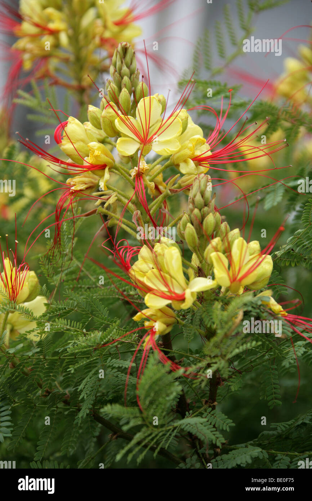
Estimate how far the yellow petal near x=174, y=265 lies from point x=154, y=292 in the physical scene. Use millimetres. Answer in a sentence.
The actual distance between point x=154, y=292 and the yellow petal near x=174, y=265 is close to 20 millimeters.
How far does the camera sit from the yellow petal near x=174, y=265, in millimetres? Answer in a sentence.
From the look of it, the yellow petal near x=174, y=265 is 416 millimeters from the camera.
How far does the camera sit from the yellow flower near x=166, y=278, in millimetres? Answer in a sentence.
From the lens, the yellow flower near x=166, y=278 is about 419 millimeters away.
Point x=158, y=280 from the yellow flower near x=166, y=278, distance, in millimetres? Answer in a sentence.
Measured point to point, point x=158, y=280 and the yellow flower near x=166, y=278 are 6 millimeters apart.
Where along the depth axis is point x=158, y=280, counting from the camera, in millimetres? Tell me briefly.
Along the camera's viewing axis, point x=158, y=280 is 422 millimeters out.
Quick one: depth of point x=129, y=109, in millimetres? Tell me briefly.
Point x=129, y=109 has a depth from the camera of 472 millimeters.
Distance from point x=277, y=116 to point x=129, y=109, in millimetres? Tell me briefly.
The Euclidean distance from point x=129, y=109 to point x=277, y=116 measures 194 millimeters.
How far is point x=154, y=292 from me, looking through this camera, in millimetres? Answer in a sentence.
Seen from the camera, point x=154, y=292 lies at a depth of 420 millimeters.
